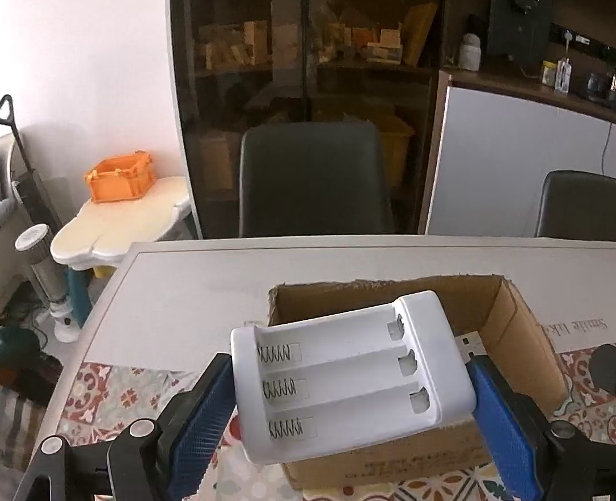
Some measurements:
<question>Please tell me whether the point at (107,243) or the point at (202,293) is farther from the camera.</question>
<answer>the point at (107,243)</answer>
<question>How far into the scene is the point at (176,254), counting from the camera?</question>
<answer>62.8 centimeters</answer>
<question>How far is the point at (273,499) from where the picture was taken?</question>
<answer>28.6 centimeters</answer>
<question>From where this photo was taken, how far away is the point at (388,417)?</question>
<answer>9.6 centimeters</answer>
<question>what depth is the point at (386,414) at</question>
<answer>9.7 centimeters</answer>
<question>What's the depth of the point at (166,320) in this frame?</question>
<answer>49.4 centimeters</answer>
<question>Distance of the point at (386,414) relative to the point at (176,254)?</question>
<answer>59.9 centimeters</answer>
